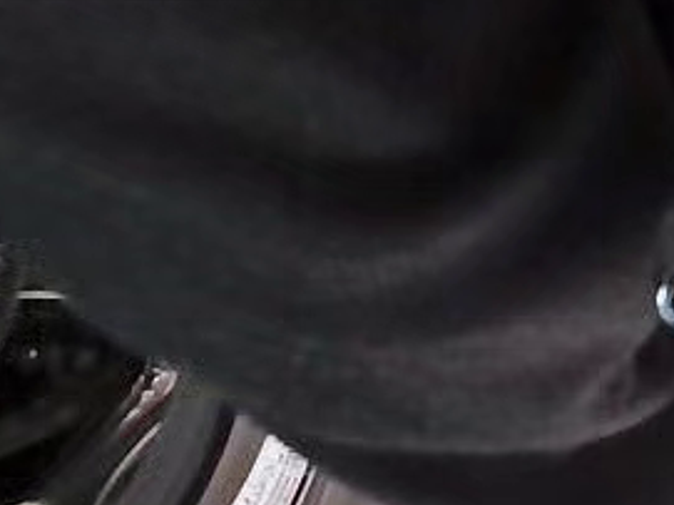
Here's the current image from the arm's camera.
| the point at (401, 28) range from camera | 89 millimetres |
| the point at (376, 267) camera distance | 77 millimetres |
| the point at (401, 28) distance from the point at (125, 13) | 29 millimetres |
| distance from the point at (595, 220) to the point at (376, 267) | 24 millimetres |
